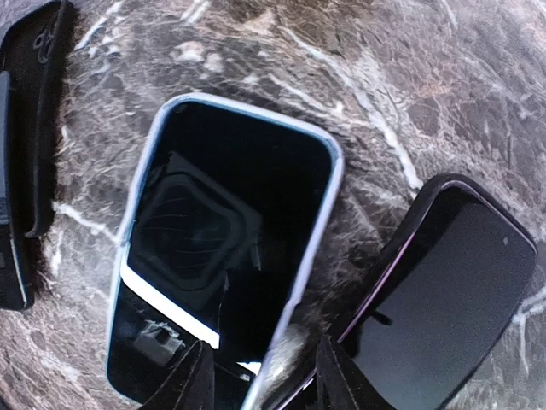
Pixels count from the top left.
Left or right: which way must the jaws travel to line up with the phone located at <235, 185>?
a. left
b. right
a
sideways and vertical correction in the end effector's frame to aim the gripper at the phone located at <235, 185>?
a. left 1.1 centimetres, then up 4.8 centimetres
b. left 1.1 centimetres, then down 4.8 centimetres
a
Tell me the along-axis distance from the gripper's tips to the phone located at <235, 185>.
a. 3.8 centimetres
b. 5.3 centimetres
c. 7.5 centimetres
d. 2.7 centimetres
a
